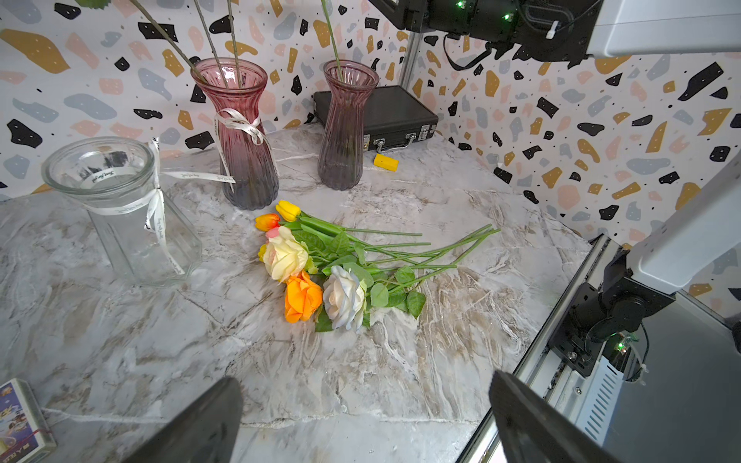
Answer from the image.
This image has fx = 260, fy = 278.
In its own frame, the gripper should go toward the ribbon vase at 243,145 by 188 mm to the left and 31 mm up.
In the pointing direction, the distance still to close between the jaws and the ribbon vase at 243,145 is 355 mm.
The orange bloom at 302,290 lies roughly 299 mm from the fingertips.
